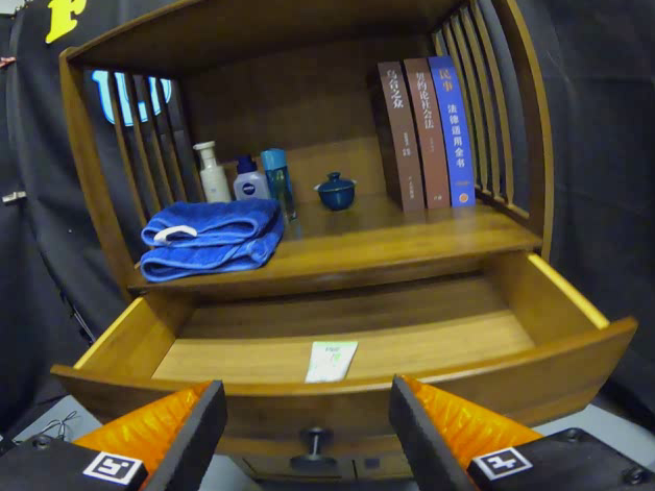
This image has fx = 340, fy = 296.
- What's the z-distance of the folded blue towel from the camera? I need it in millimetres. Tell me briefly. (Use "N/A" if it's out of view.)
- 411mm.
- Give the depth of the small wooden cabinet at 300,171 relative to the camera. I need it in millimetres. Answer in a sentence. (Use "N/A" if it's out of view.)
- It's about 678mm away.
- How far is point 37,264 from me, looking through this camera? I need it in millimetres. Tell me briefly.
- 956mm from the camera.
- Check: point 579,220 nearer than 320mm to camera?
- Nope
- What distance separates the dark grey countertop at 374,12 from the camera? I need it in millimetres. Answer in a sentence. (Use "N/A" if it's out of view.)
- N/A
